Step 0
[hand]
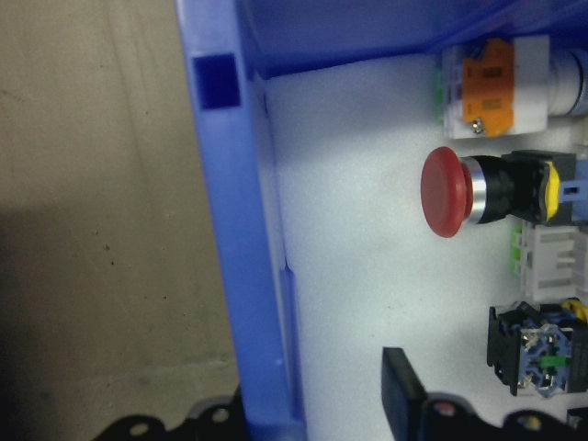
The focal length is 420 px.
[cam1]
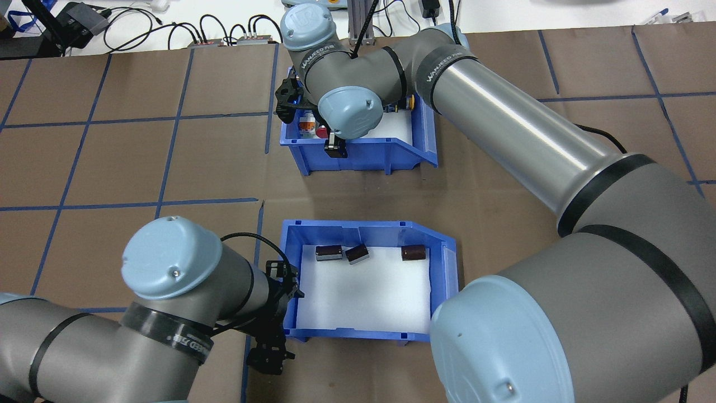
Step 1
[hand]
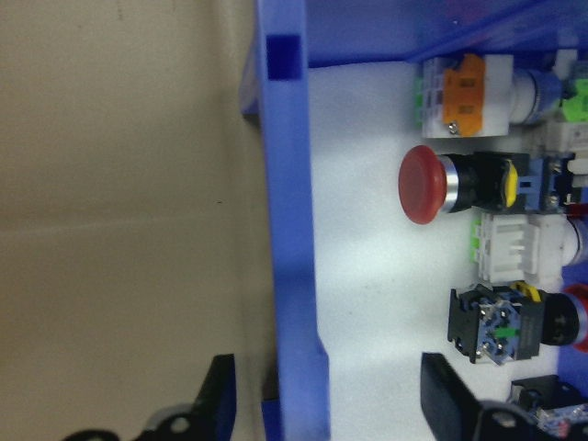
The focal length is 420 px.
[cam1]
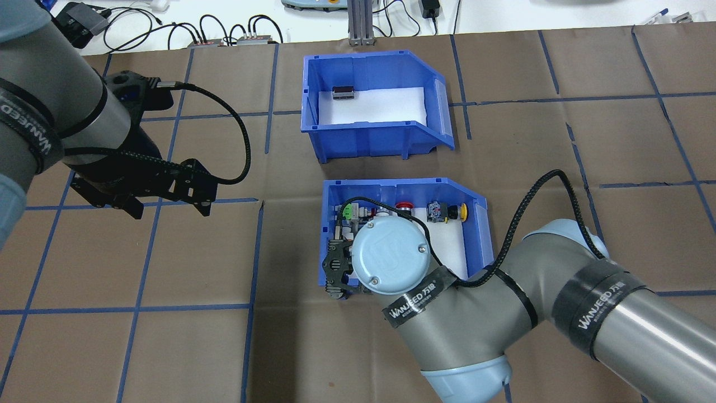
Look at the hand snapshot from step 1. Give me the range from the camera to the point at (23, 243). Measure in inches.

About 9.1 inches

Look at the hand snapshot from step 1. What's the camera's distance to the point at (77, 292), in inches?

About 9.3 inches

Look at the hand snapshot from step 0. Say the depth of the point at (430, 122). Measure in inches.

About 7.9 inches

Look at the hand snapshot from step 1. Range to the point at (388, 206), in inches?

About 9.6 inches

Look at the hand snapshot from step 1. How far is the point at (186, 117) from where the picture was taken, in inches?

About 9.0 inches

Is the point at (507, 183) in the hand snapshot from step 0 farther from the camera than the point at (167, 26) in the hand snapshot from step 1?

No

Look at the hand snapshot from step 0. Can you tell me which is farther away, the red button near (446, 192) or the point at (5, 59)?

The point at (5, 59)

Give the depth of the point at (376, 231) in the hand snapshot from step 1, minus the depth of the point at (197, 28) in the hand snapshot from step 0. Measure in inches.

6.6 inches

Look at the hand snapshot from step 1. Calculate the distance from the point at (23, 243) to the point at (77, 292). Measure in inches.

About 1.5 inches

